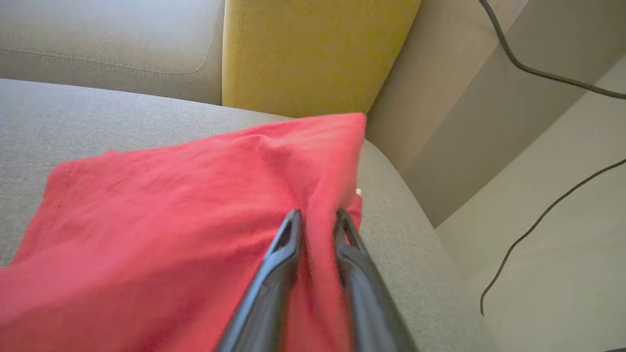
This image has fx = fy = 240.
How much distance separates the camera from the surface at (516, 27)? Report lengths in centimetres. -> Approximately 26.3 centimetres
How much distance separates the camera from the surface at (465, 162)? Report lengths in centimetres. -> Approximately 41.9 centimetres
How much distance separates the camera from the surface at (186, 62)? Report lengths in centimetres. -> Approximately 47.3 centimetres
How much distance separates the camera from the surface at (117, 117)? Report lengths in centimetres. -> Approximately 26.2 centimetres
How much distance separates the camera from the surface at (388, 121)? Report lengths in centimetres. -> Approximately 45.8 centimetres
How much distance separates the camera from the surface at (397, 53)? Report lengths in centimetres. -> Approximately 42.2 centimetres
